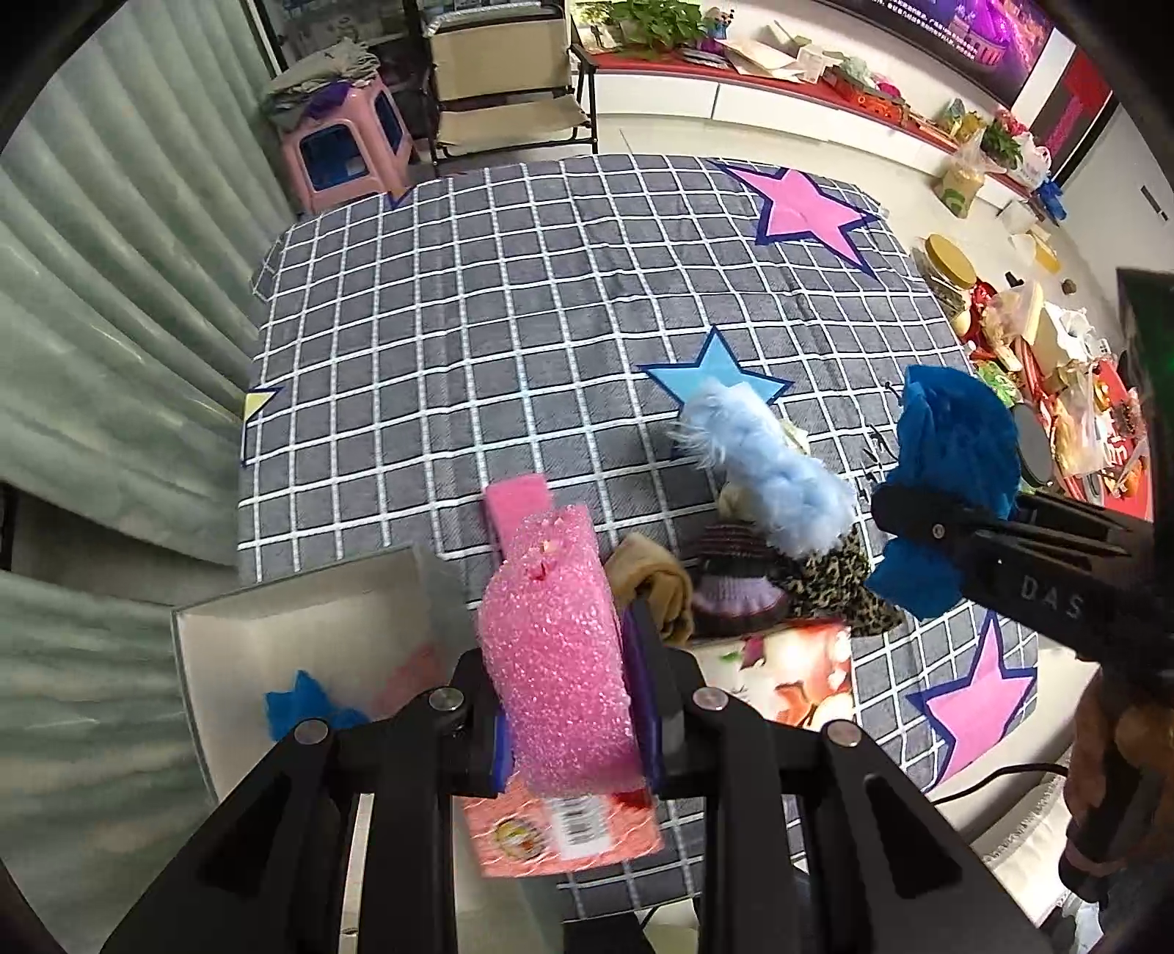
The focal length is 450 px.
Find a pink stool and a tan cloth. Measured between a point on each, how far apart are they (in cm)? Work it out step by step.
Pink stool: at (345, 147), depth ≈ 87.4 cm
Tan cloth: at (653, 580), depth ≈ 25.0 cm
Gap across the image ≈ 128.1 cm
Depth gap = 87.4 − 25.0 = 62.4 cm
Straight-line distance = √(gap across the image² + depth gap²) = √(128.1² + 62.4²) = 142.5 cm
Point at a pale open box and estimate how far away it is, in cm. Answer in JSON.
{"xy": [220, 632], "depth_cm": 25.6}
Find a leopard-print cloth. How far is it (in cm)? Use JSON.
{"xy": [836, 580], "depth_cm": 28.0}
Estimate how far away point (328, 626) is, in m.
0.301
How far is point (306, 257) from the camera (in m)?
0.393
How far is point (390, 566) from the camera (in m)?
0.253
